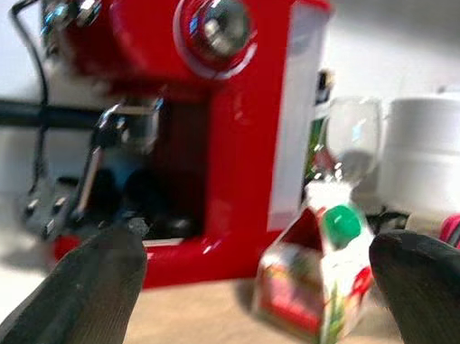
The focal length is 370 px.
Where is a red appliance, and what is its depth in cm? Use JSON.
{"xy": [235, 86], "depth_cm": 32.2}
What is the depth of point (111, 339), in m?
0.077
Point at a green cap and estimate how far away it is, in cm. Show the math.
Location: (342, 223)
Opposite edges: (334, 208), (350, 240)
Size in the image = sqrt((350 - 334)**2 + (240 - 208)**2) = 36 px
Actual size ~ 2.6 cm
Distance = focal length * actual size / size in the image = 370 * 2.6 / 36 = 26.7 cm
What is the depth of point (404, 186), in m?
0.535
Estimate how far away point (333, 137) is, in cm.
52.9
